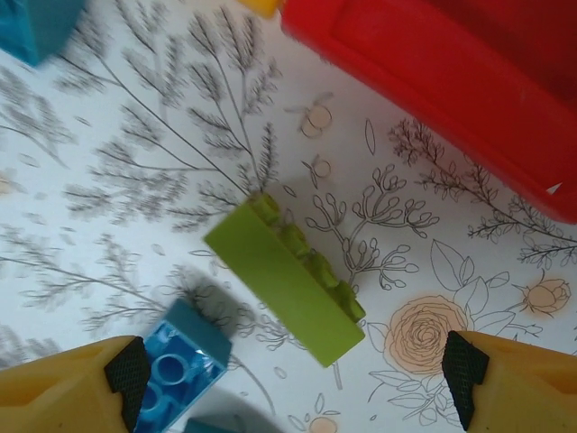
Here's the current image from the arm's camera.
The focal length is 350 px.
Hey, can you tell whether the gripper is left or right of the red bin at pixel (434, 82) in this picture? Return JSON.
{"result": "left"}
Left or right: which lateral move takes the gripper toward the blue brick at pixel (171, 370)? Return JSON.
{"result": "left"}
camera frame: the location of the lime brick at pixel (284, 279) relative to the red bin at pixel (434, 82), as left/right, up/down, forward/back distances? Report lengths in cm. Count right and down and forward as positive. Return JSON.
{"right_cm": -4.3, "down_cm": 5.9, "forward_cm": 1.8}
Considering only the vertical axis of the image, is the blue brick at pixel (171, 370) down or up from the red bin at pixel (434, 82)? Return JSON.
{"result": "down"}
